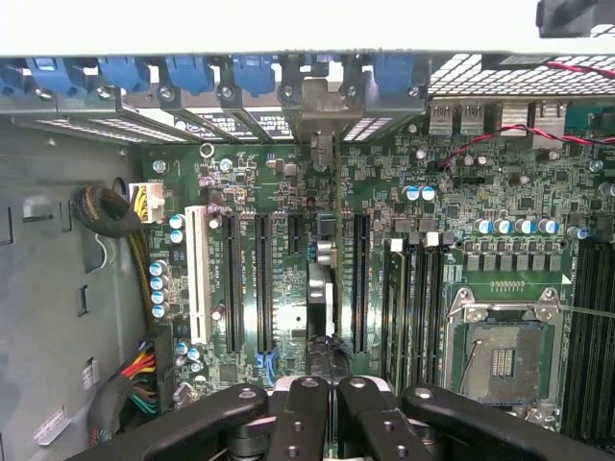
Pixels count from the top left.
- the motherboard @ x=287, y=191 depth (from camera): 235 millimeters
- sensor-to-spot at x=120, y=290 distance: 219 millimeters
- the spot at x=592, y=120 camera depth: 223 millimeters
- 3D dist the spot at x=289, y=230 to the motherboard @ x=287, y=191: 24 millimeters
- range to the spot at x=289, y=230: 235 millimeters
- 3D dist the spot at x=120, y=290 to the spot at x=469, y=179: 215 millimeters
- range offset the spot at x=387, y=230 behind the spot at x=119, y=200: 33 millimeters
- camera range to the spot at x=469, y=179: 223 millimeters
